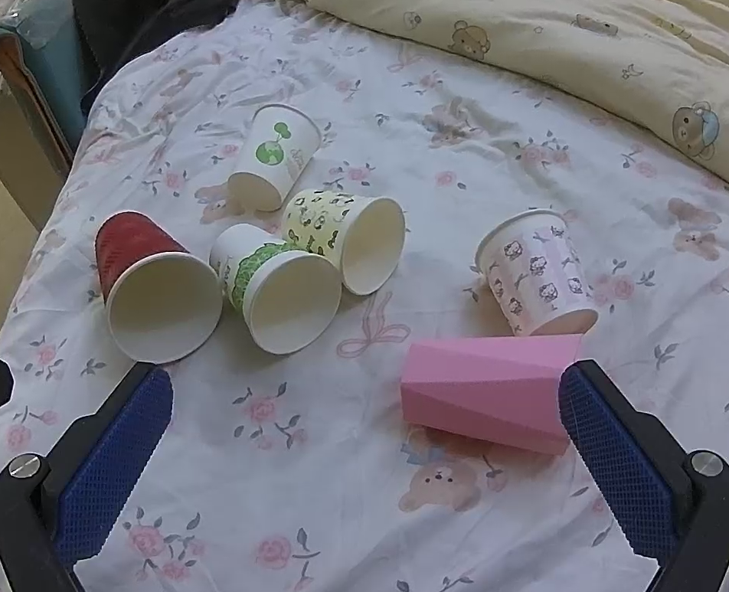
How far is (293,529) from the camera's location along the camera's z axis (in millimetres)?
247

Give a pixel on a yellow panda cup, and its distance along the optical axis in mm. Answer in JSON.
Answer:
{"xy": [346, 236], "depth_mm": 304}

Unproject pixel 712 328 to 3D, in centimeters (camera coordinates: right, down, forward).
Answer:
(23.9, 3.1, 26.1)

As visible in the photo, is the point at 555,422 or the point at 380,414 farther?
the point at 380,414

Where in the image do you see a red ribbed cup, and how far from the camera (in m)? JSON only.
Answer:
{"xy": [147, 289], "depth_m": 0.294}

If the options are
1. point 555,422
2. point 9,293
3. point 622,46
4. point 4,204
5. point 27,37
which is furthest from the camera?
point 4,204

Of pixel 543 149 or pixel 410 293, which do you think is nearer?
pixel 410 293

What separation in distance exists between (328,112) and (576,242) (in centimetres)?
31.4

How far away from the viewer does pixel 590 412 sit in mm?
99

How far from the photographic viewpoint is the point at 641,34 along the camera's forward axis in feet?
1.32

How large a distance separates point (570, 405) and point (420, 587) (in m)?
0.16

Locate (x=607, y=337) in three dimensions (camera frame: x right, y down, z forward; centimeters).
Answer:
(16.0, 3.2, 28.3)

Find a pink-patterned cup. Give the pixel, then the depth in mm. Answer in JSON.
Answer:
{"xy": [537, 274], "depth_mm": 268}

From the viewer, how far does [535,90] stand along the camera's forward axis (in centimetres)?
45.6

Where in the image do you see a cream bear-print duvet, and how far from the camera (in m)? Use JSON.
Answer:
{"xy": [691, 29], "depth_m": 0.408}

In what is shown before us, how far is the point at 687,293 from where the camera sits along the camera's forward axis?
0.928 feet

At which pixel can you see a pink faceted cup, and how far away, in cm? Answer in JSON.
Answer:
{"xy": [484, 400], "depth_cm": 23.6}

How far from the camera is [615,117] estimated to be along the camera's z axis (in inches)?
16.07

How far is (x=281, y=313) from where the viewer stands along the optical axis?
0.30 metres

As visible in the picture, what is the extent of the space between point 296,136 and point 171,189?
15.1 centimetres

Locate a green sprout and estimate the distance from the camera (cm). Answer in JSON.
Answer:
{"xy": [273, 155], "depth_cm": 38.7}

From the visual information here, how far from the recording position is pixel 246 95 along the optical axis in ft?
1.78

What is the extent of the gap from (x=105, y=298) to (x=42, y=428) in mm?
118
